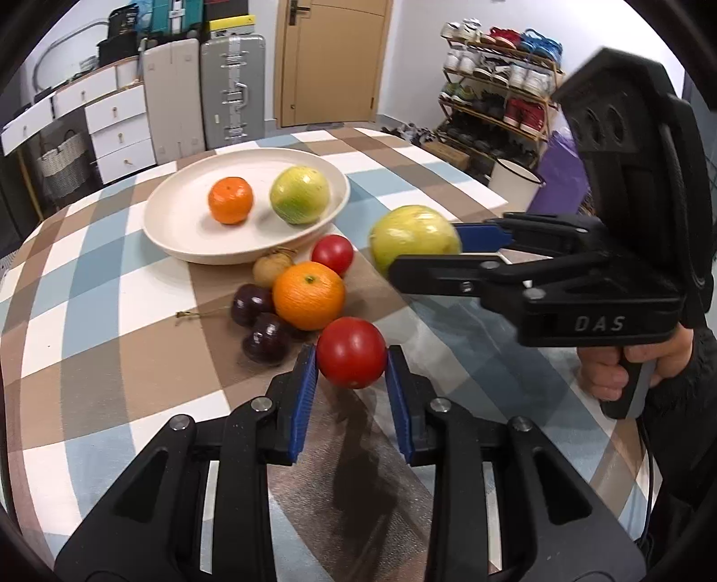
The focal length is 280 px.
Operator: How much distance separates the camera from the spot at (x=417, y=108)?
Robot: 236.7 centimetres
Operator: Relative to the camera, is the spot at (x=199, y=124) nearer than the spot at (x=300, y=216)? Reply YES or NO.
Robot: NO
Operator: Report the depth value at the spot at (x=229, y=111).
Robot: 138.5 centimetres
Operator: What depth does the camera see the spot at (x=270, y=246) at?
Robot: 21.3 centimetres
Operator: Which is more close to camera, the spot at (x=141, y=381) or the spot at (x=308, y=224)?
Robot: the spot at (x=141, y=381)
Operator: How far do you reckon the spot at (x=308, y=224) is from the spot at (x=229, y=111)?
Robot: 167.3 centimetres
